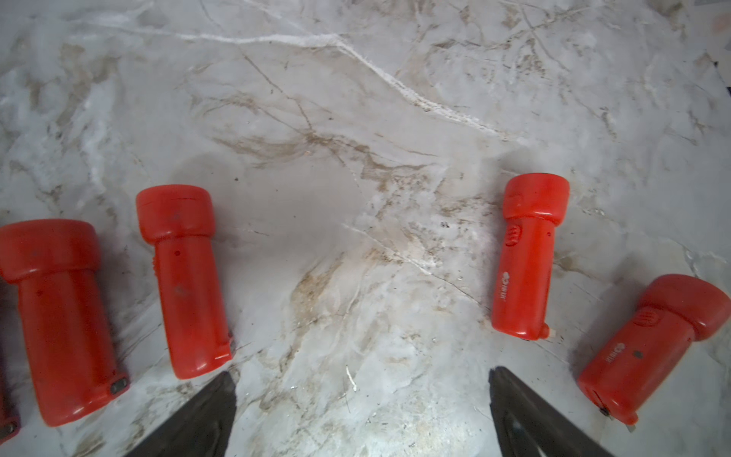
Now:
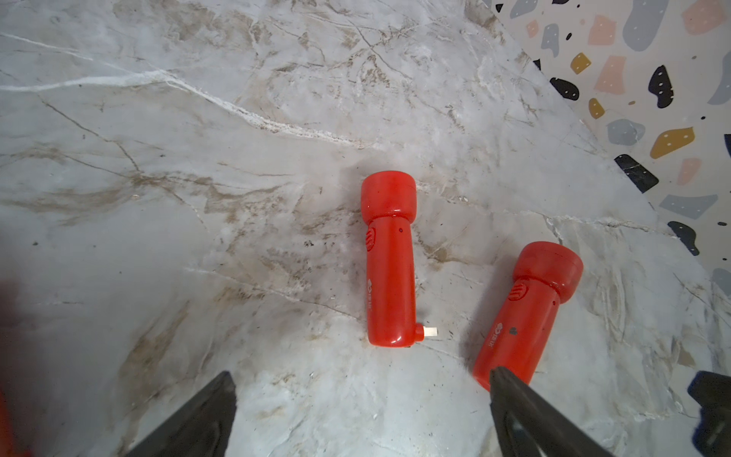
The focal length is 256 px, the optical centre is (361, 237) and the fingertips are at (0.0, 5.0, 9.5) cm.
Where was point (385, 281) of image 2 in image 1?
[522, 277]
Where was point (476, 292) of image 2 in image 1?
[594, 307]
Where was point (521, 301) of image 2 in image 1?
[651, 328]
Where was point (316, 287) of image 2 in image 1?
[447, 266]
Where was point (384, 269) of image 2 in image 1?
[523, 266]
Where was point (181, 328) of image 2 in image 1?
[336, 274]
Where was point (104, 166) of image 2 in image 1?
[286, 121]
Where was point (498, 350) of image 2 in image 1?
[614, 367]
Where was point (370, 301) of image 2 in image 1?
[504, 292]
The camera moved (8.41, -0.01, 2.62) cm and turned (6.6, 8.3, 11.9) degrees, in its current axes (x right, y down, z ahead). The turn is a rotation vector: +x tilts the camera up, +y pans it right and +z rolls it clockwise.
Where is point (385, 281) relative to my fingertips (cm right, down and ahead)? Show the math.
Same point in image 1: (522, 277)
Lens distortion: small
Without the rotation = (522, 277) rotated by (-6.6, -8.3, -11.9) degrees = (484, 275)
Parallax in x = 484 - 385 = 99 px
Pixels from centre = 484 - 361 = 123 px
Depth = (focal length * move right - pixels from centre * move ahead) / parallax = (256 * 8.41 - 123 * 2.62) / 99 = (2152.96 - 322.26) / 99 = 1830.7 / 99 = 18.5 cm
Right of the camera: about 1.8 cm
Down from the camera: about 3.0 cm
Offset = (right, down, depth) - fingertips = (1.8, 3.0, 18.5) - (0.0, 5.0, 9.5) = (1.8, -2.0, 9.0) cm
Would the fingertips close on that exact spot? no
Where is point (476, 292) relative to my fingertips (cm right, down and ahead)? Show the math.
Same point in image 1: (594, 307)
Lens distortion: small
Without the rotation = (594, 307) rotated by (-6.6, -8.3, -11.9) degrees = (550, 287)
Parallax in x = 550 - 476 = 74 px
Pixels from centre = 550 - 361 = 189 px
Depth = (focal length * move right - pixels from centre * move ahead) / parallax = (256 * 8.41 - 189 * 2.62) / 74 = (2152.96 - 495.18) / 74 = 1657.78 / 74 = 22.4 cm
Right of the camera: about 10.1 cm
Down from the camera: about 4.5 cm
Offset = (right, down, depth) - fingertips = (10.1, 4.5, 22.4) - (0.0, 5.0, 9.5) = (10.1, -0.5, 12.9) cm
Would the fingertips close on that exact spot? no
